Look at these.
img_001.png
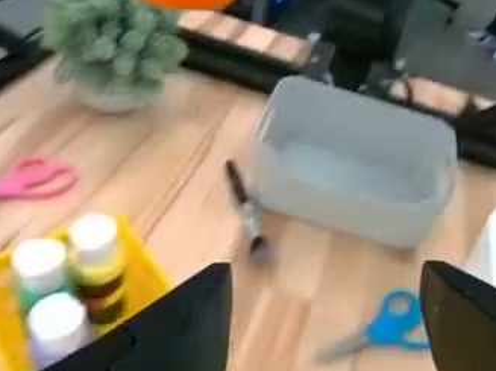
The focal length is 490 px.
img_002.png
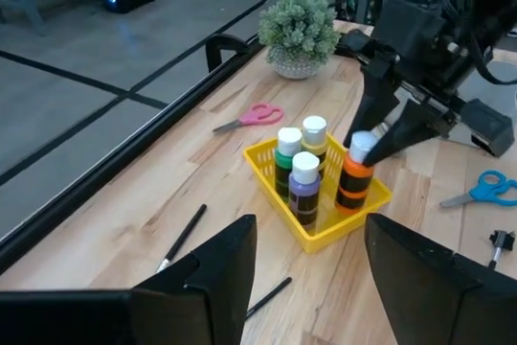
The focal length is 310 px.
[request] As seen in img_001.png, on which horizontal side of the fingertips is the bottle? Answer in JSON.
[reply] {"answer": "left"}
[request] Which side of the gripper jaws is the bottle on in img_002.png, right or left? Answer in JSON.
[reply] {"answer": "right"}
